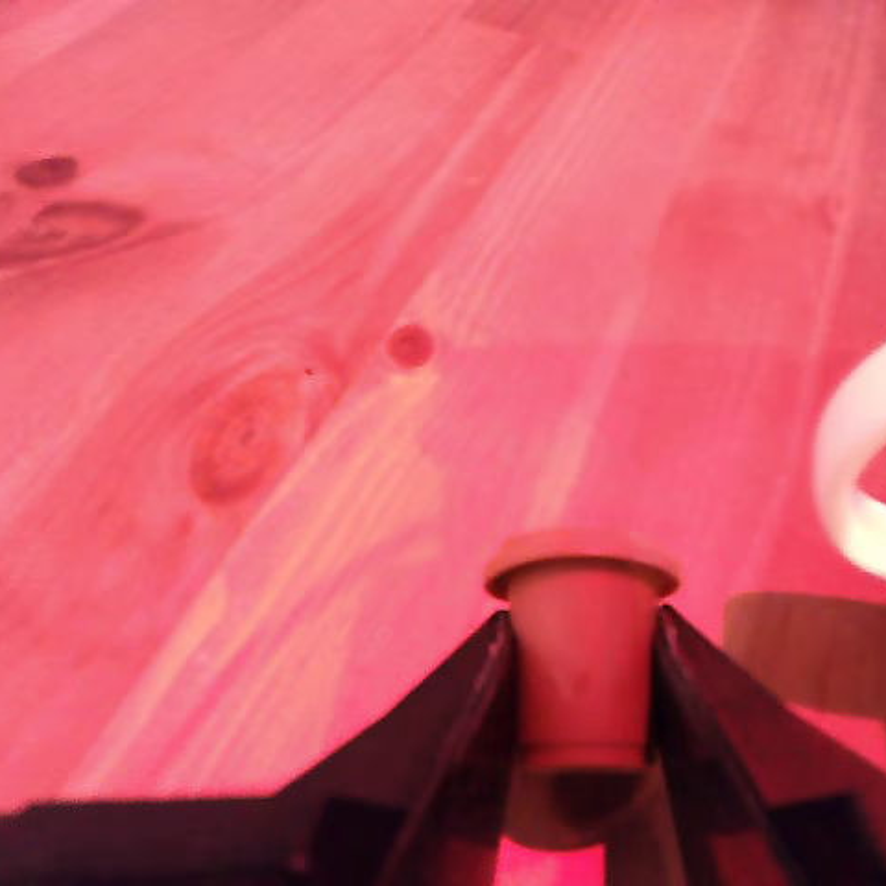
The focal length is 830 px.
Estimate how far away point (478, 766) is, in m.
0.095
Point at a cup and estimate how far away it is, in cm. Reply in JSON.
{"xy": [584, 589], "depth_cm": 11.1}
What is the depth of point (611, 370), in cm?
18.9
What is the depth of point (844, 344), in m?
0.202
